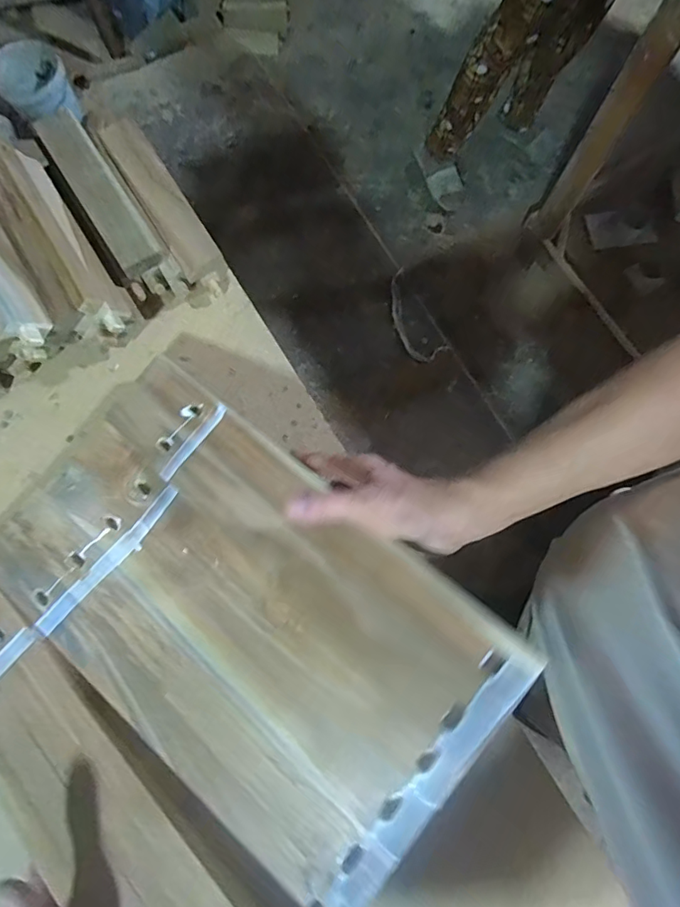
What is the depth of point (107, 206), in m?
0.520
